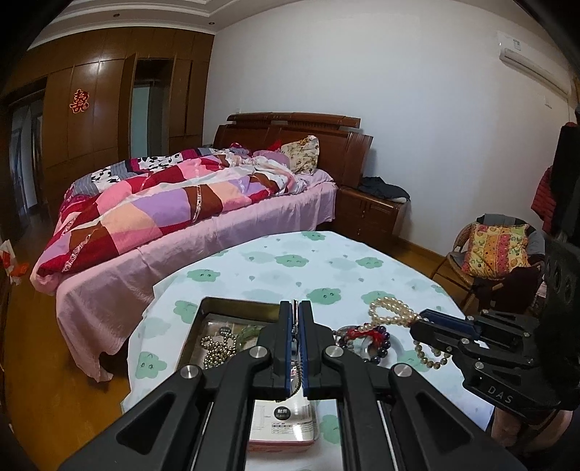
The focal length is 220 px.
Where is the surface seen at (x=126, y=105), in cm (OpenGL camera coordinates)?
(-205.7, 178.0, -173.4)

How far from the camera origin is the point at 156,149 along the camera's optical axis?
276.6cm

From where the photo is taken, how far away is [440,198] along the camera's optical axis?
1531 millimetres

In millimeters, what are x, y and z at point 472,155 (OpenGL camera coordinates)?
(1438, 754, -1222)

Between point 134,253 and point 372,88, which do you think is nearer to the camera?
point 134,253

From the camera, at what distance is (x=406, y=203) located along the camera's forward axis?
1638 mm

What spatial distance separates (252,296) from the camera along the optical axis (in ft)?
1.235

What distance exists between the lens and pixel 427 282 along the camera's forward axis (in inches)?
17.22

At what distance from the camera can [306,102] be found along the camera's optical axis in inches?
75.44

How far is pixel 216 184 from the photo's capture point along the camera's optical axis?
1101 millimetres

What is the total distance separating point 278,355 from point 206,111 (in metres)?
3.794

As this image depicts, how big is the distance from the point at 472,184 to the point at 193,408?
6.663 ft

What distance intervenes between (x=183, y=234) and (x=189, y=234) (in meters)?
0.023

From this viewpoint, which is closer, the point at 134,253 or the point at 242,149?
the point at 134,253

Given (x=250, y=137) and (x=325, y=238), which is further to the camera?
(x=250, y=137)

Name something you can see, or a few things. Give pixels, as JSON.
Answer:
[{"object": "tin", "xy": [203, 315]}]

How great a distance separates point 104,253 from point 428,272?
2.046 metres

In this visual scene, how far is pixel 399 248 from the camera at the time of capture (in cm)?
186.6
